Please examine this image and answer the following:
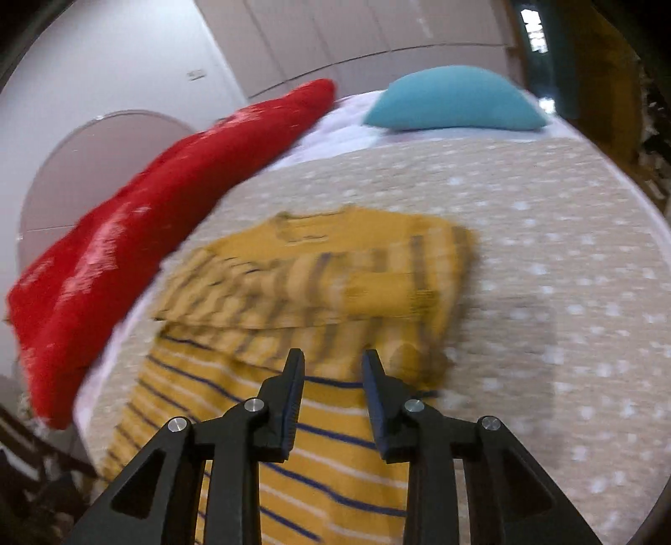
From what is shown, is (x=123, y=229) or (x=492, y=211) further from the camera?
(x=123, y=229)

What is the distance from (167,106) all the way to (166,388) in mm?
1805

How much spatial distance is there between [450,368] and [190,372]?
0.266 m

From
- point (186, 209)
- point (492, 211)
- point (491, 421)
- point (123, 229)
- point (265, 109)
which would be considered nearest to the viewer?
point (491, 421)

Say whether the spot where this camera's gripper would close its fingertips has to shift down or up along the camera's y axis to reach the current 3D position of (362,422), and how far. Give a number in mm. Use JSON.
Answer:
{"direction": "down", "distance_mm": 57}

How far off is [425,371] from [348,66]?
6.905 feet

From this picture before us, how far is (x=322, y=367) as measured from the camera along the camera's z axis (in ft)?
0.644

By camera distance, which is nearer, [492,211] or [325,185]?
[492,211]

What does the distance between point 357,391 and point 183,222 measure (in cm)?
52.7

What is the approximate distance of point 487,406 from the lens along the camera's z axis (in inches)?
5.62

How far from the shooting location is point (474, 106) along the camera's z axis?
391mm

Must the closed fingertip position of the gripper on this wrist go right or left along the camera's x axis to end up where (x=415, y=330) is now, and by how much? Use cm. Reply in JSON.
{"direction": "right", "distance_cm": 5.8}

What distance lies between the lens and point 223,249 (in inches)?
14.81

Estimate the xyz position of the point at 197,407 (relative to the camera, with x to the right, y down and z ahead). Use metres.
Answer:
(-0.138, 0.125, 0.219)

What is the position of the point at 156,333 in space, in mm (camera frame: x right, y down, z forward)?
(-277, 74, 337)

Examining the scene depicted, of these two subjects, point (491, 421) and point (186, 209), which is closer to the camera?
point (491, 421)

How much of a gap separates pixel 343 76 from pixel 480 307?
2064mm

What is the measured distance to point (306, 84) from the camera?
87.5cm

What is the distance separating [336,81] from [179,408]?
85.24 inches

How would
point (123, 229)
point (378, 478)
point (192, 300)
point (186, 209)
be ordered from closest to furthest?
1. point (378, 478)
2. point (192, 300)
3. point (123, 229)
4. point (186, 209)

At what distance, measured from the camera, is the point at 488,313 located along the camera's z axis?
0.187 meters

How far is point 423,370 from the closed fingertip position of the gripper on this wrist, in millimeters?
72

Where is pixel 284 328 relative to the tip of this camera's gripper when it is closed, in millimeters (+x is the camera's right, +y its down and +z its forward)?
(-43, 1, 100)

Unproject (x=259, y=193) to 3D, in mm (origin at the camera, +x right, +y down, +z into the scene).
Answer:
(-143, -187, 480)

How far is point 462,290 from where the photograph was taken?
0.693 feet

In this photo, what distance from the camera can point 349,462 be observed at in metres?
0.144

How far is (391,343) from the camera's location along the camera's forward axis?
17.2 cm
